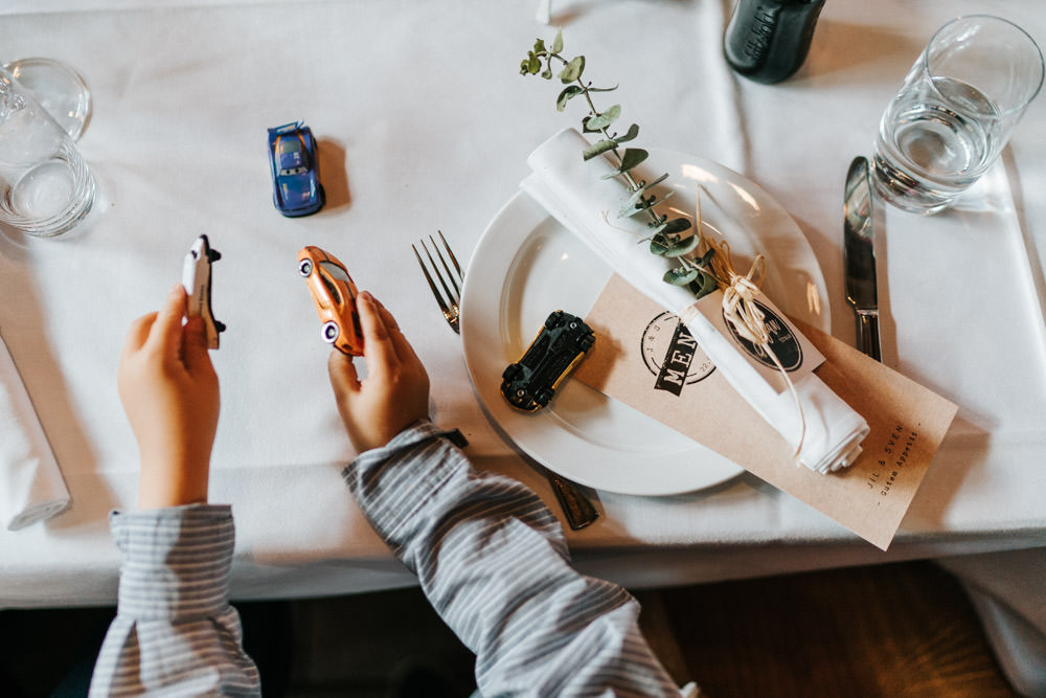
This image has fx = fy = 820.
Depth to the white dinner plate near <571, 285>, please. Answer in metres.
0.516 meters
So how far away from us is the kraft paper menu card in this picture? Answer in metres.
0.470 meters
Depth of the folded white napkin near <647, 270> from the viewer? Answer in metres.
0.484 meters
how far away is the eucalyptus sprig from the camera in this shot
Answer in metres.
0.480 meters
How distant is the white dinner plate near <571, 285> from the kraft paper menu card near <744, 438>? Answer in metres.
0.141 meters
